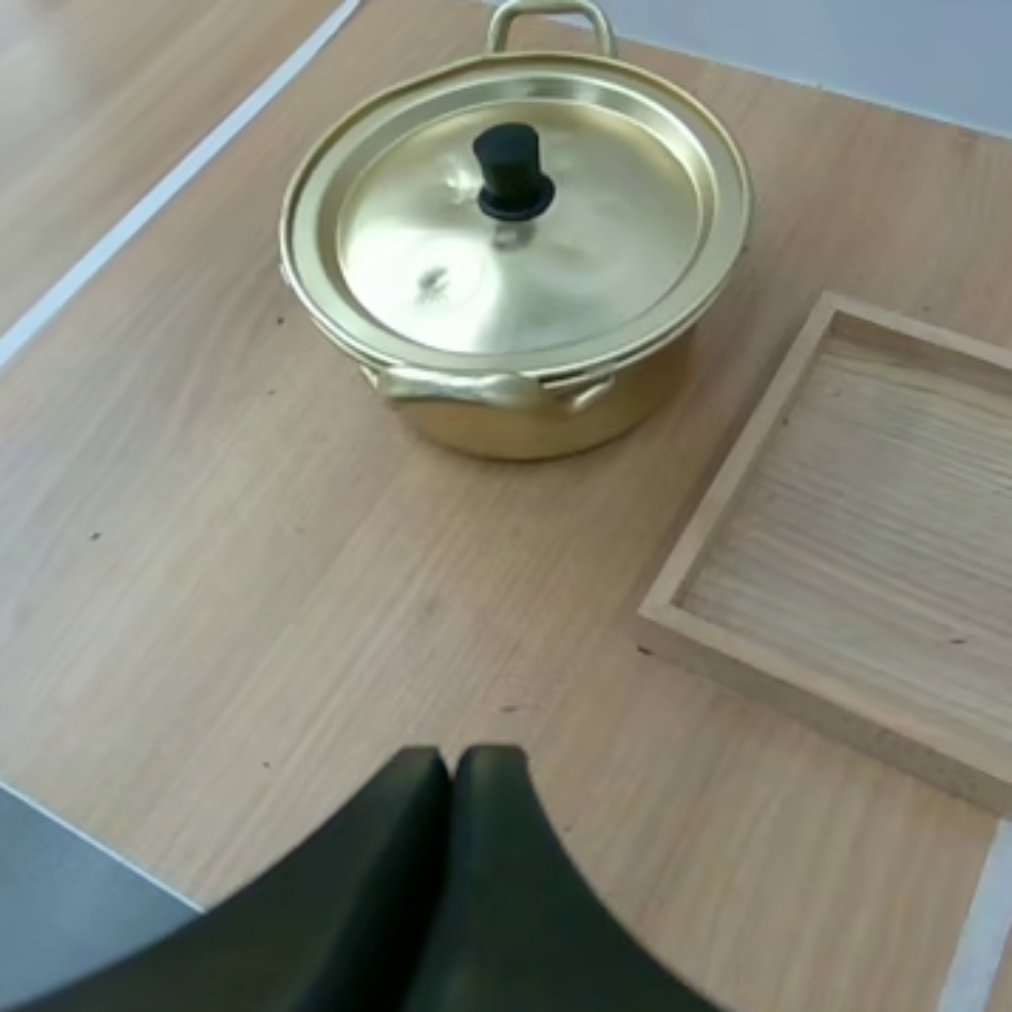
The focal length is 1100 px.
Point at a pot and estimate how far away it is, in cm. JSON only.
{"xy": [511, 233], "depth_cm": 38.3}
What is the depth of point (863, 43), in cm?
50.6
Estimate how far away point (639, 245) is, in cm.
38.3
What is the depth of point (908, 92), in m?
0.514
